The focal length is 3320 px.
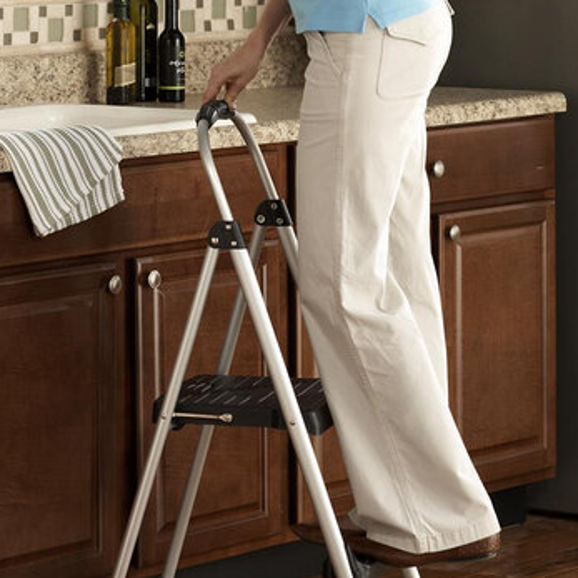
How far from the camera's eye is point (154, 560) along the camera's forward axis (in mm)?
5803

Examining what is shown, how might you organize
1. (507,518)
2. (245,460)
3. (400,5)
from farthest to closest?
(507,518)
(245,460)
(400,5)

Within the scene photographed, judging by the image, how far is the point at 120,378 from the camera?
18.6ft

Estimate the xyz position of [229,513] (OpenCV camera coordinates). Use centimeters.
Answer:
(-11, 41, 603)

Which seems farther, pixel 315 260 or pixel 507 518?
pixel 507 518

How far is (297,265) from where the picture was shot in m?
5.32

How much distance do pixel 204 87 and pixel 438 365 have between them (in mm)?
1658

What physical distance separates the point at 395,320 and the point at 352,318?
77mm

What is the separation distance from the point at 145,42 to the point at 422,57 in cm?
154

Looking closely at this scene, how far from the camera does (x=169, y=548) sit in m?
5.76

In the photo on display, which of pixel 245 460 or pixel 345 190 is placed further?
pixel 245 460

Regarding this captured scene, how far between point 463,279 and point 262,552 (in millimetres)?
727

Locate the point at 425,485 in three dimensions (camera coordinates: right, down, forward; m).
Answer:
(0.22, 0.31, 5.26)

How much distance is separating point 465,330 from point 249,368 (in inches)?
31.2

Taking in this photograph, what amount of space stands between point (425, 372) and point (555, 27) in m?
1.98

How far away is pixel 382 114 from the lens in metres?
5.12

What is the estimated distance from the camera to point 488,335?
6.77 metres

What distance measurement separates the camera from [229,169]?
5.85 m

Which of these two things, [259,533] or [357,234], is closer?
[357,234]

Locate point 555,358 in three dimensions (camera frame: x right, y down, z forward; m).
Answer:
(0.57, 0.15, 7.08)

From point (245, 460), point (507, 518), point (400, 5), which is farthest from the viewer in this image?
point (507, 518)

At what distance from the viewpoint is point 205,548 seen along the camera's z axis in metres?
5.96

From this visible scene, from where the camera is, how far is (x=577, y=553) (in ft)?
22.1
